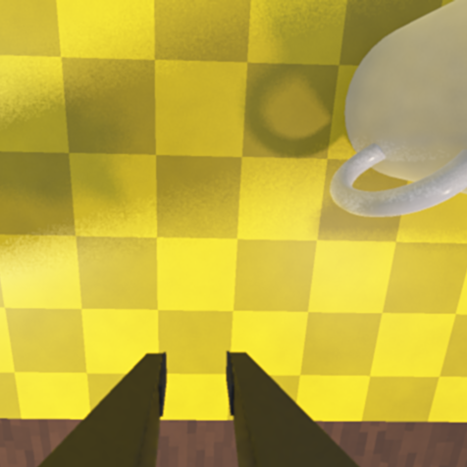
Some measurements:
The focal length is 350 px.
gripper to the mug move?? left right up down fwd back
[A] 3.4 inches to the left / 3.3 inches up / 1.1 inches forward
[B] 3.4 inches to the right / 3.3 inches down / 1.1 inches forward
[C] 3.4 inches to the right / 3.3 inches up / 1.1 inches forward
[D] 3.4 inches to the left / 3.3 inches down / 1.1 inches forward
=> [C] 3.4 inches to the right / 3.3 inches up / 1.1 inches forward
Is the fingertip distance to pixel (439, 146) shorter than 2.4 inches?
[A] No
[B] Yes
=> [A] No
